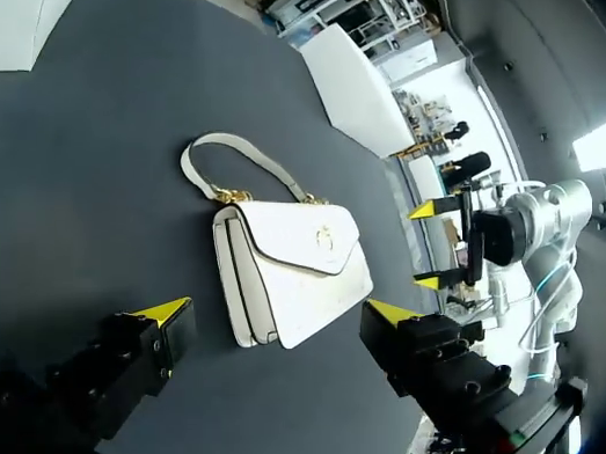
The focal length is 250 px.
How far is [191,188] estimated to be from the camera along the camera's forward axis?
0.225 meters

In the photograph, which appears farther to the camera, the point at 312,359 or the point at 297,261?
the point at 312,359

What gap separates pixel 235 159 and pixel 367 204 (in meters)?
0.395

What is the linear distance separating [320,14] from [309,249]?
3.782 metres

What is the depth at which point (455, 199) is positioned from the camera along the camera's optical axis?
0.997 feet

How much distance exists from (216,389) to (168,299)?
9.7 cm

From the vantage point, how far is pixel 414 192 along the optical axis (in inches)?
51.16

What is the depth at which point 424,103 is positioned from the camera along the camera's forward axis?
4687 mm

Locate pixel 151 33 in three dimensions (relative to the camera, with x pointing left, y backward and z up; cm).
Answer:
(20.1, -20.8, 27.0)

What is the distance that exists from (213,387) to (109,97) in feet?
0.987

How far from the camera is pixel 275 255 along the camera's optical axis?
20.8cm

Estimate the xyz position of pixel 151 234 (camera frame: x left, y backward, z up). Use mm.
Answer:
(128, -180, -7)

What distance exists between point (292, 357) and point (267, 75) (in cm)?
47.4

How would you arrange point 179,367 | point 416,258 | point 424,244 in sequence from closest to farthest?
point 179,367
point 416,258
point 424,244

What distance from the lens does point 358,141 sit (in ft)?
2.187

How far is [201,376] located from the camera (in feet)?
0.575

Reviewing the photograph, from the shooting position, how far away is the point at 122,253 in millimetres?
155

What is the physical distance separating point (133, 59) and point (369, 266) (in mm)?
538

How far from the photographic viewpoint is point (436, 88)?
4.340 m

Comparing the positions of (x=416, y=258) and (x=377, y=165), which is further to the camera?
(x=416, y=258)

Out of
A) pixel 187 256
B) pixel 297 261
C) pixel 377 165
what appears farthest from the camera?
pixel 377 165

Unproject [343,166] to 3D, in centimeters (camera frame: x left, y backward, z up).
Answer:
(-9.4, -54.3, 13.7)
